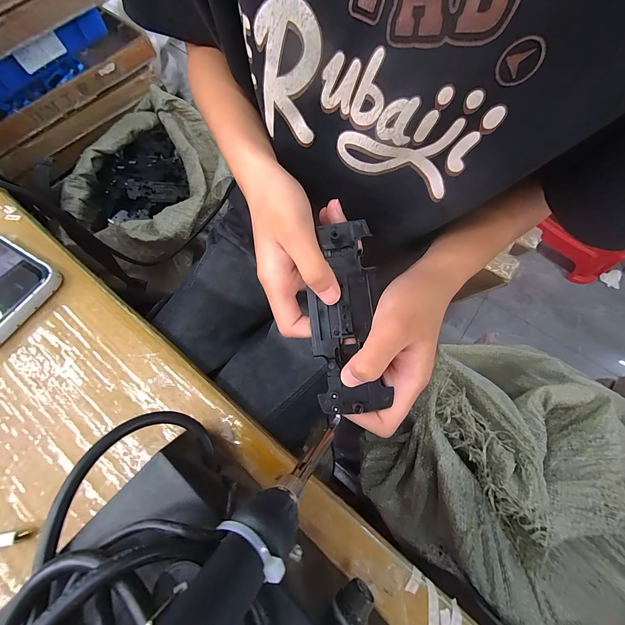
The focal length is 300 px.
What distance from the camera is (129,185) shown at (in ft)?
2.043

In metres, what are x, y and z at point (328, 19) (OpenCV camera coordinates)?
(0.009, -0.167, 0.171)

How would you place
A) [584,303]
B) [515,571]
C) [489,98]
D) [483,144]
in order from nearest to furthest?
[489,98]
[483,144]
[515,571]
[584,303]

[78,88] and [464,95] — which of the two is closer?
[464,95]

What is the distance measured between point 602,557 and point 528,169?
50.3 centimetres

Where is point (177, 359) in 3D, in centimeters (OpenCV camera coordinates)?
(-8.9, 3.1, 19.6)

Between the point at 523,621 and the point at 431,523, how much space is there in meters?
0.115

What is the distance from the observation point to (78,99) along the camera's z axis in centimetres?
70.3

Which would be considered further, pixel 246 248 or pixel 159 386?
pixel 246 248

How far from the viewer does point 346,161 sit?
237 millimetres

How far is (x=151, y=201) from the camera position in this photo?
25.16 inches

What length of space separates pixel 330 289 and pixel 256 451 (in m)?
0.109

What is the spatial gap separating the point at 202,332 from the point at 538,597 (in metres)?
0.483

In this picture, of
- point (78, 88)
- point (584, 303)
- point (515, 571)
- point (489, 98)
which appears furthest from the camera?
point (584, 303)

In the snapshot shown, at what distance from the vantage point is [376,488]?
0.407m

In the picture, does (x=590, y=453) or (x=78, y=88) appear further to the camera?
(x=78, y=88)

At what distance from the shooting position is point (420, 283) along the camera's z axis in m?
0.191

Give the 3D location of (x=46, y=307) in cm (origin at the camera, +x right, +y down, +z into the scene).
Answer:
(-18.2, -0.4, 20.5)

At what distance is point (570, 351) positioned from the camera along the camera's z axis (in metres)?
1.022

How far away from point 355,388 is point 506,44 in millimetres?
195

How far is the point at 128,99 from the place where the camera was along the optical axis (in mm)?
779

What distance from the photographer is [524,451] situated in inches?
13.50

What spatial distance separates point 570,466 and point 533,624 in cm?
17.4
